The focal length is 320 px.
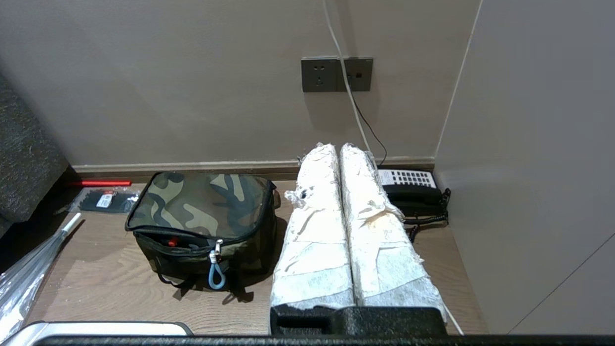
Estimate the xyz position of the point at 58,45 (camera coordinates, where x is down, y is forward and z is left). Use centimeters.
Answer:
(-30.1, 75.5, 58.9)

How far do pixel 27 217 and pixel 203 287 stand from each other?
513 mm

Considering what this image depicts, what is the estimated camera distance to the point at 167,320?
0.738m

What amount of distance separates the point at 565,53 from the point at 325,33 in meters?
0.458

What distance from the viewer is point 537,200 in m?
0.522

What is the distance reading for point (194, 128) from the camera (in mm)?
924

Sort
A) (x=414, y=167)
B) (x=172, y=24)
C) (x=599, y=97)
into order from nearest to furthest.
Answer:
(x=599, y=97)
(x=172, y=24)
(x=414, y=167)

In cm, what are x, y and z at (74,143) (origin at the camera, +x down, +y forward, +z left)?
(-8.9, 96.4, 70.3)

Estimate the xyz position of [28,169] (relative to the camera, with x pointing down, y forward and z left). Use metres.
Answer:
(-0.010, 0.844, 0.737)

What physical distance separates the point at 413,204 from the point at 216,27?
2.223ft

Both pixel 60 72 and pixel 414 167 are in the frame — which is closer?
pixel 60 72

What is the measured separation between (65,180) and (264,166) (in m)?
0.666

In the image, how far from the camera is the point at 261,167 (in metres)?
1.018

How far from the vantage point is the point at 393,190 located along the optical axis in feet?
2.937

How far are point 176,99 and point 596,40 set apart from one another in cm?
85.4

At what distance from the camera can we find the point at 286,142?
0.960 meters

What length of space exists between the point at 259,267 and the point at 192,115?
0.457 meters

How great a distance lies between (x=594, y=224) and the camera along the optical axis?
1.344ft

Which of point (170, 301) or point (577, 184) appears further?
point (170, 301)

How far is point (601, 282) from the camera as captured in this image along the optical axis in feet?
1.317

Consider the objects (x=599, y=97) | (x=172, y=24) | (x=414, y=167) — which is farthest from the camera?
(x=414, y=167)

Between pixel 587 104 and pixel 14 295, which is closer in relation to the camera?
pixel 587 104

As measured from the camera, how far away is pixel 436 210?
902mm
